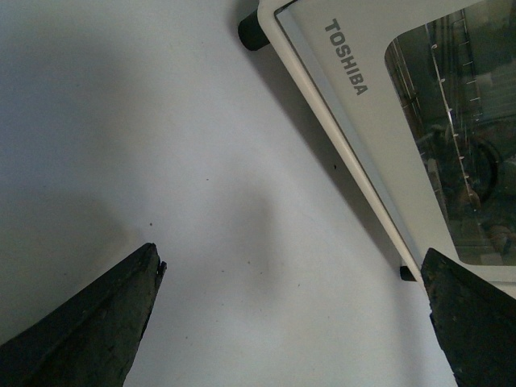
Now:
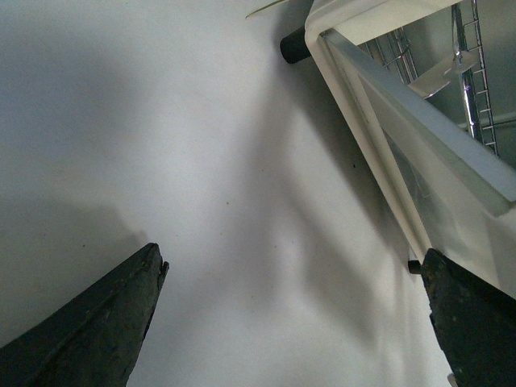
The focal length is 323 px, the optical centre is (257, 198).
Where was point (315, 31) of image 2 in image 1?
[268, 8]
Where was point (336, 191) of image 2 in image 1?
[313, 196]
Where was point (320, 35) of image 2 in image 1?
[274, 13]
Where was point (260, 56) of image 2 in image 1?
[209, 43]
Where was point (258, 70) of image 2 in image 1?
[205, 59]
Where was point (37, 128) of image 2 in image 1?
out of view
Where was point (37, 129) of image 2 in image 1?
out of view
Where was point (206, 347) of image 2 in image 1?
out of view
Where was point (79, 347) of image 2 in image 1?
on the gripper
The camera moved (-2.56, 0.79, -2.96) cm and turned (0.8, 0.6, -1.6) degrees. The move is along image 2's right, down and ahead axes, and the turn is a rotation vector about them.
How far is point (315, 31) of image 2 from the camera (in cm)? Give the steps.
Match in image 1: (268, 8)
Lens distortion: small
With the camera's turn undone = (268, 8) rotated by (-0.8, -0.6, 1.6) degrees = (270, 14)
Shift in x = 270 - 315 = -45 px
Pixels from centre = 270 - 257 = 13 px
Depth = (focal length · move right - pixels from centre · move ahead) / shift = (323 · (-2.56) - 13 · (-2.96)) / (-45) = (-826.88 - (-38.48)) / (-45) = -788.4 / (-45) = 17.5 cm
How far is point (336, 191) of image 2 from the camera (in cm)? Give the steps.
Match in image 1: (313, 196)
Lens distortion: small
With the camera's turn undone = (313, 196) rotated by (-0.8, -0.6, 1.6) degrees = (309, 202)
Shift in x = 309 - 336 = -27 px
Pixels from centre = 309 - 257 = 52 px
Depth = (focal length · move right - pixels from centre · move ahead) / shift = (323 · (-2.56) - 52 · (-2.96)) / (-27) = (-826.88 - (-153.92)) / (-27) = -672.96 / (-27) = 24.9 cm
